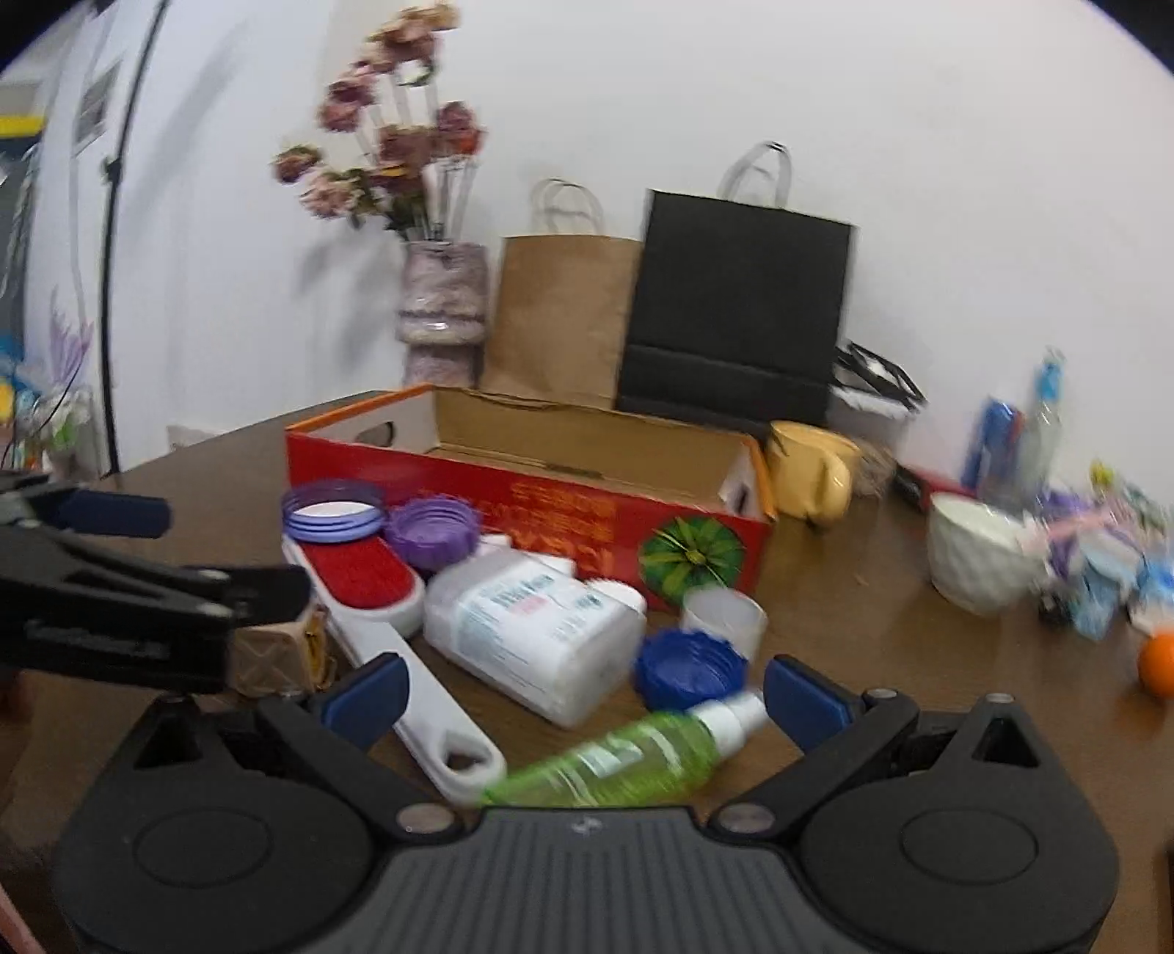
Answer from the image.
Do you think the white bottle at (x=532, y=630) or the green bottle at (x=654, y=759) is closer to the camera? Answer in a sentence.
It's the green bottle.

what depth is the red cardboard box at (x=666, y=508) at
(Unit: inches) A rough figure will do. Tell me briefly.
12 inches.

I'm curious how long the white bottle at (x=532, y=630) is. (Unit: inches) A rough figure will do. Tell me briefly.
About 4 inches.

